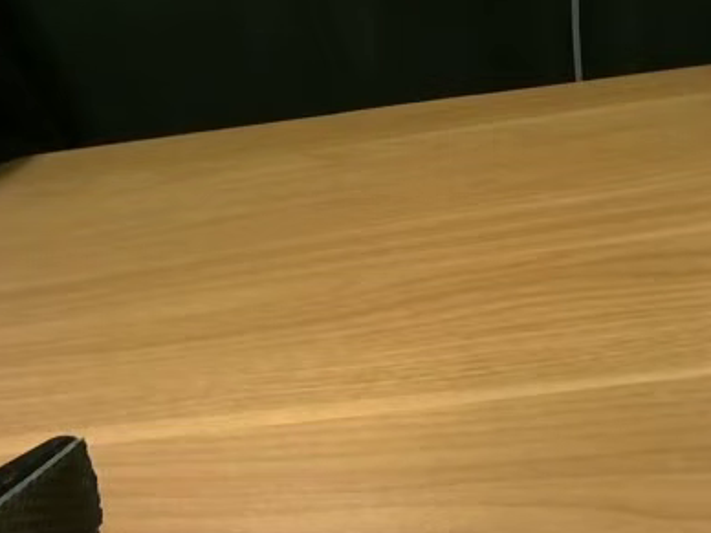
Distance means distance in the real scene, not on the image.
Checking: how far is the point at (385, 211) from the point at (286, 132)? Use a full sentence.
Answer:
The Euclidean distance from the point at (385, 211) to the point at (286, 132) measures 174 millimetres.
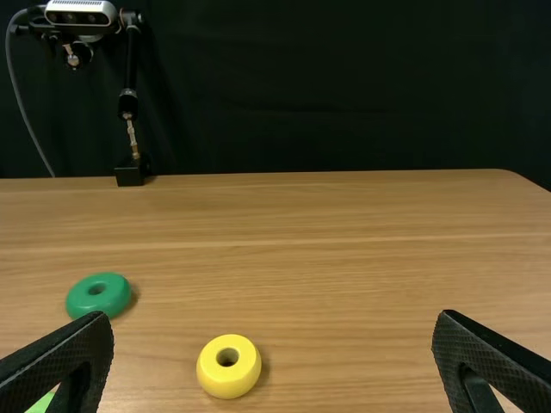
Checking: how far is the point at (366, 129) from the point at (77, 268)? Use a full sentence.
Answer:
The Euclidean distance from the point at (366, 129) to the point at (77, 268) measures 585 millimetres.
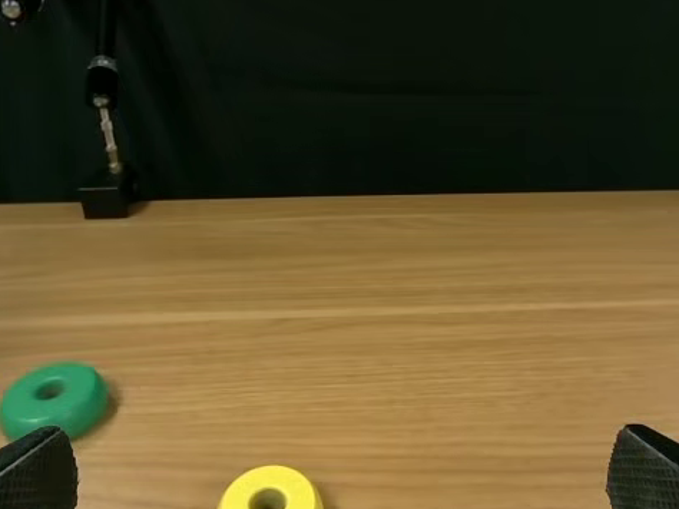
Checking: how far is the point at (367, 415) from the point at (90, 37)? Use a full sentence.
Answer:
The Euclidean distance from the point at (367, 415) to the point at (90, 37) measures 550 millimetres.
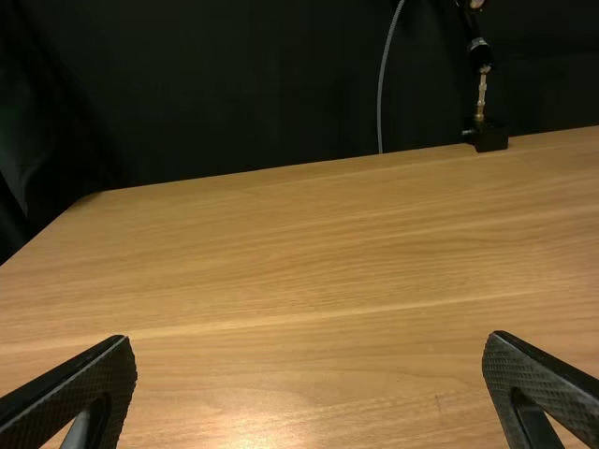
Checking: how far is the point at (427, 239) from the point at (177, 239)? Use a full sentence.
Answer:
The Euclidean distance from the point at (427, 239) to the point at (177, 239) measures 296 millimetres.
